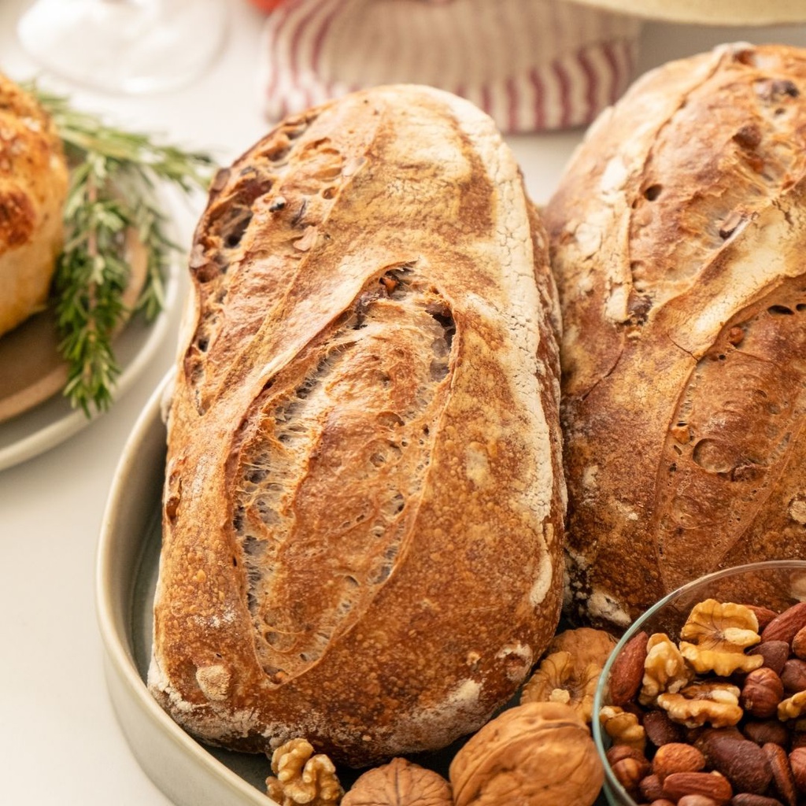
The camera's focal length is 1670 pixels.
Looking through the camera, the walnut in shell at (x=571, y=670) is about 46.4 cm away.
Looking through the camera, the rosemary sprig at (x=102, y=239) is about 62.1 cm away.
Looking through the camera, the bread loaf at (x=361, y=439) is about 45.0 cm away.
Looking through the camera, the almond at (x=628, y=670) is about 43.3 cm away.
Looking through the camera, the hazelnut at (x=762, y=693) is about 42.7 cm away.
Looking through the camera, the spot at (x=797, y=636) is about 43.4 cm away.
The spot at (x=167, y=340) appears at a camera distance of 62.2 cm.
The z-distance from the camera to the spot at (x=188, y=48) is 77.9 cm.
